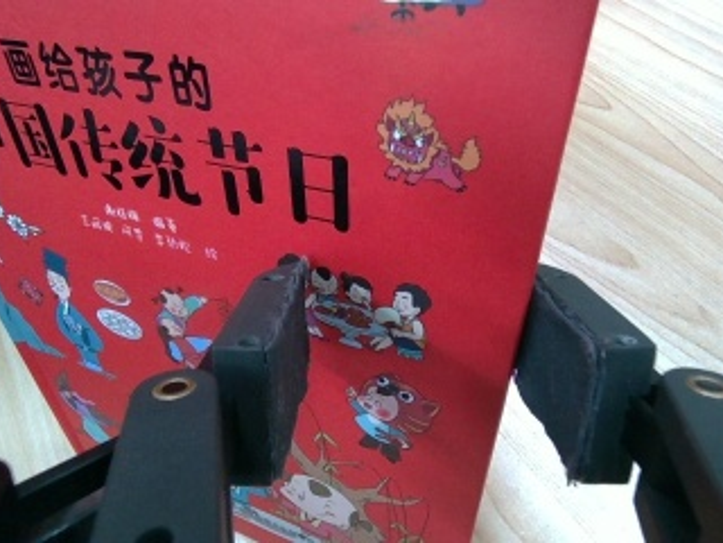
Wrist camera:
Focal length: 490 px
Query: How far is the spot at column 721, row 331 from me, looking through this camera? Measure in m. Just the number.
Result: 0.190
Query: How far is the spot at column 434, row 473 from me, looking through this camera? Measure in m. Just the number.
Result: 0.111
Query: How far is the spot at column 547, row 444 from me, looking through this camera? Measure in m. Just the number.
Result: 0.187
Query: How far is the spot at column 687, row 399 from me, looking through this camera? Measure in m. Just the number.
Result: 0.060
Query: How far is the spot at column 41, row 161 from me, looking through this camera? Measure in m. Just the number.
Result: 0.104
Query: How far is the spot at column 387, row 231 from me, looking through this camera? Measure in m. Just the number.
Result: 0.082
